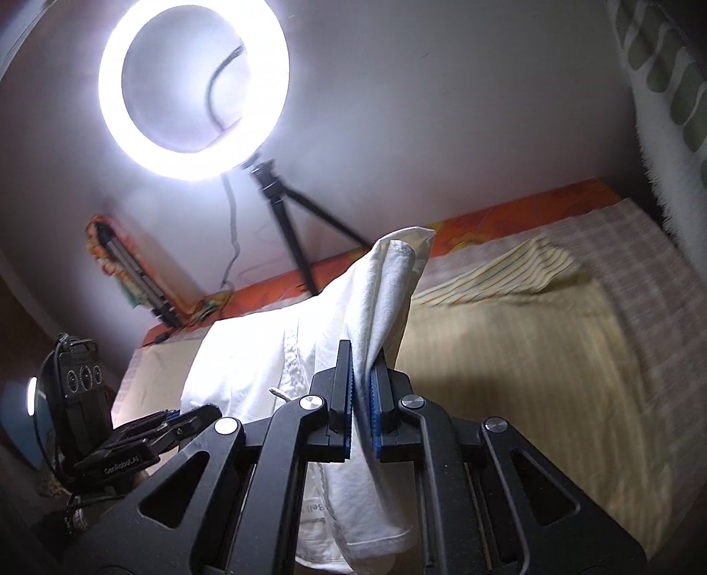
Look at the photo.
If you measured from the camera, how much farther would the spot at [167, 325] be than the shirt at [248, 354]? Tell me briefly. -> Roughly 32.8cm farther from the camera.
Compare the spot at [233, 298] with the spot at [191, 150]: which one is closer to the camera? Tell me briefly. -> the spot at [191, 150]
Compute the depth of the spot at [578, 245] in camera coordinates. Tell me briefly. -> Maybe 26.2cm.
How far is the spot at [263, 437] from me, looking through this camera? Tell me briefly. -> Looks like 6.8cm.
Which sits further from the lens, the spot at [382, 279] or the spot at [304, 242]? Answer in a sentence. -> The spot at [304, 242], it's more distant.
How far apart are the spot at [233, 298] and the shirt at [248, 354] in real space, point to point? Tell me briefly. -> Just about 32.7cm.
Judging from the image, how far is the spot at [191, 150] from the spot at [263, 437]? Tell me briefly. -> About 35.7cm, straight-line.
